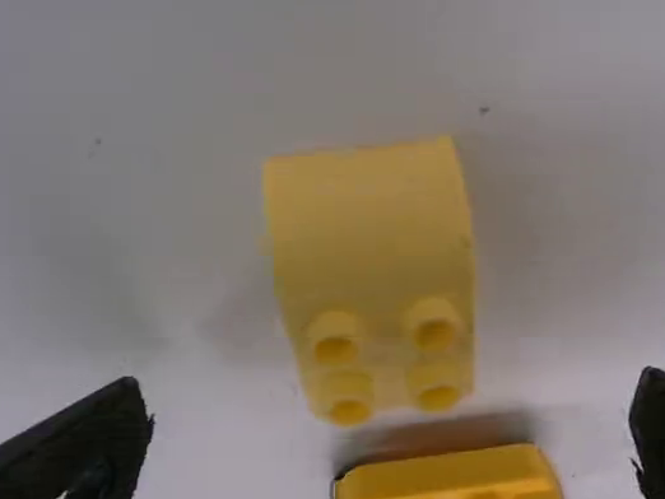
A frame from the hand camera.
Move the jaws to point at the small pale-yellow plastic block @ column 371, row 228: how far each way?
Aligning the claw with the small pale-yellow plastic block @ column 371, row 228 in the tool frame takes 0.1 inches to the left and 1.5 inches up.

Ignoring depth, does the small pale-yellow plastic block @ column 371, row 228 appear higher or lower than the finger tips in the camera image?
In the camera image, the small pale-yellow plastic block @ column 371, row 228 appears higher than the finger tips.

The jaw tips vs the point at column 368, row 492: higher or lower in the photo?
In the photo, the jaw tips appear higher than the point at column 368, row 492.

